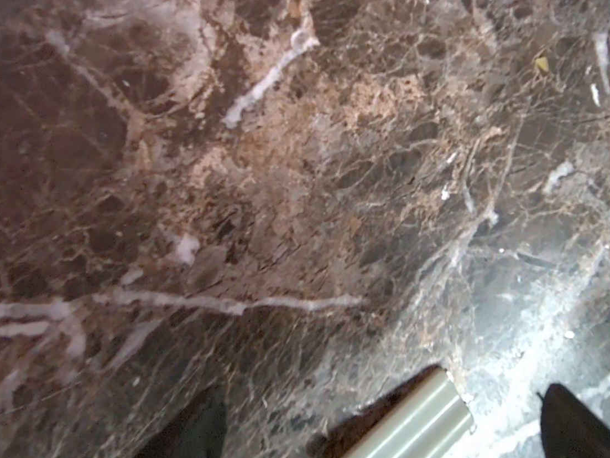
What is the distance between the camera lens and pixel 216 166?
0.13 meters

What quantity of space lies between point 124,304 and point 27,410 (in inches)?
1.57

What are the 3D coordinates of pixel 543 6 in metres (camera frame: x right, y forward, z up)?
(0.093, 0.124, 0.081)

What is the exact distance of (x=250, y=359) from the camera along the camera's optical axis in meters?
0.14

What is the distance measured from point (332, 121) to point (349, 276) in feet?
0.17

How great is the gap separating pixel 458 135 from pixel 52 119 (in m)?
0.14

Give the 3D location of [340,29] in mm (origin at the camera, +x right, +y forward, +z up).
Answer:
(13, 128, 67)

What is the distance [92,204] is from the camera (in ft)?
0.45

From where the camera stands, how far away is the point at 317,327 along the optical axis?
13.5cm

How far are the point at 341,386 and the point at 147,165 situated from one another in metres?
0.10

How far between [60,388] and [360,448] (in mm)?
97

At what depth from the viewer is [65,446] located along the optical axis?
0.461 feet

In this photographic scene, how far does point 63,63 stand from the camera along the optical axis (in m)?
0.13

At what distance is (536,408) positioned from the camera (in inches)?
5.25

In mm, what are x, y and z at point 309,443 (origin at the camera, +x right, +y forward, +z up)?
(3, 138, -68)

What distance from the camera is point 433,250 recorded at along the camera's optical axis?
0.13 metres

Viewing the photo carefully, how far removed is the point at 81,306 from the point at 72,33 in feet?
0.27

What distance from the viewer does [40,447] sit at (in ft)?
0.46
